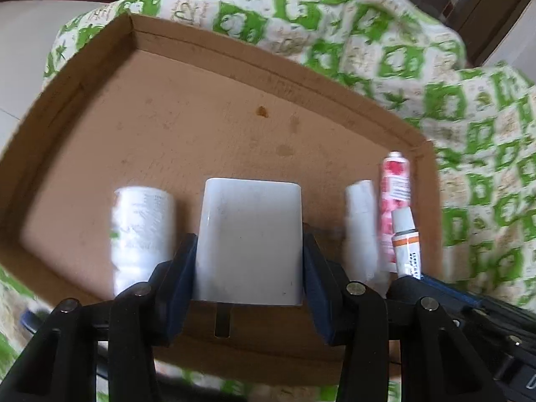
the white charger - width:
44mm
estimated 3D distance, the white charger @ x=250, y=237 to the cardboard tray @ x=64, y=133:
151mm
